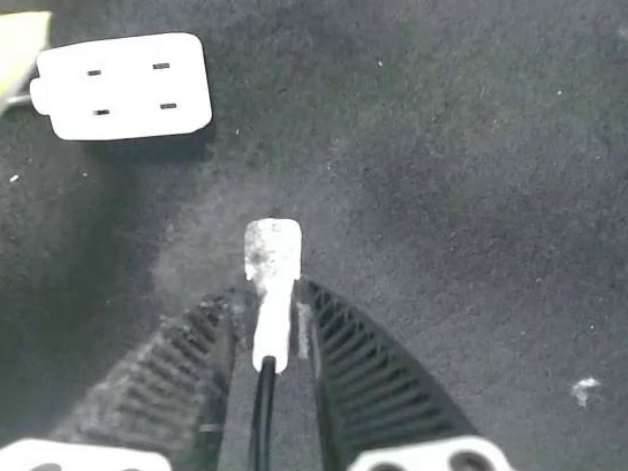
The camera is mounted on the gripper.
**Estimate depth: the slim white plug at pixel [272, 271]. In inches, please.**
Around 5.5 in.

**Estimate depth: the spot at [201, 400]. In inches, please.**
Around 3.6 in.

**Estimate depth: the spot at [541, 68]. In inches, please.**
Around 7.0 in.

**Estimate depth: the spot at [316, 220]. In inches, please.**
Around 7.7 in.

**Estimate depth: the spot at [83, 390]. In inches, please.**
Around 8.7 in.

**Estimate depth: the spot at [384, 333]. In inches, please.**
Around 4.4 in.

